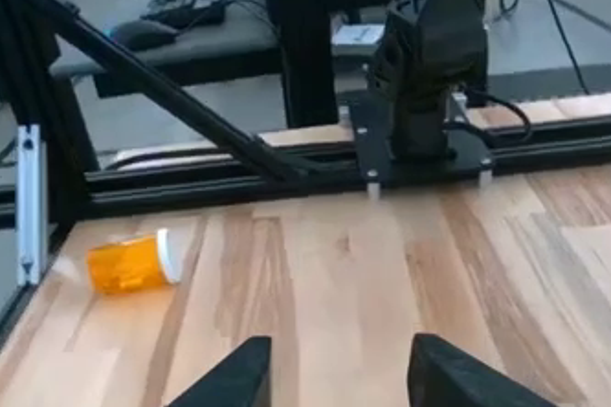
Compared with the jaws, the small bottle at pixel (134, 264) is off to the left.
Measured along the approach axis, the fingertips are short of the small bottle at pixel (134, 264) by thirty-six centimetres.
